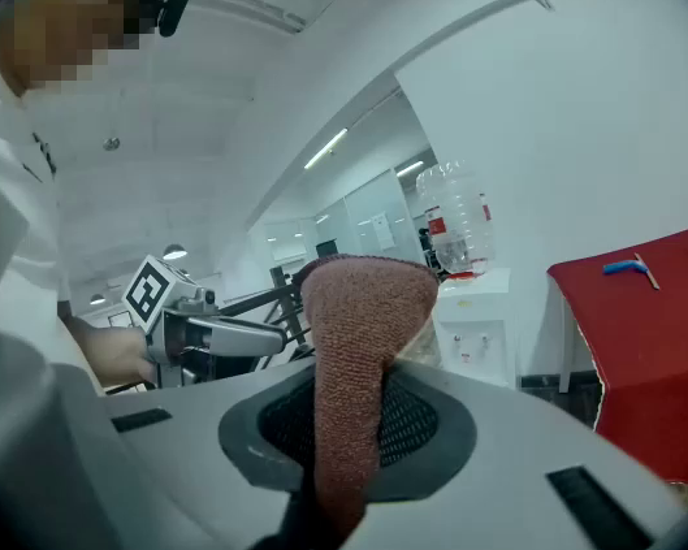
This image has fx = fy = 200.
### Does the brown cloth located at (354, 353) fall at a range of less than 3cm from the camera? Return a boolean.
false

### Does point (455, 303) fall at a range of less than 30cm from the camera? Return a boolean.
false

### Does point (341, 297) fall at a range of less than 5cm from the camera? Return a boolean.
false

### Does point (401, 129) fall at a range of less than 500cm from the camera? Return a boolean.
true

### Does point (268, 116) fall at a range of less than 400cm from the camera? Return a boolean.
true

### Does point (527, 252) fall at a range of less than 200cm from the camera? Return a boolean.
true

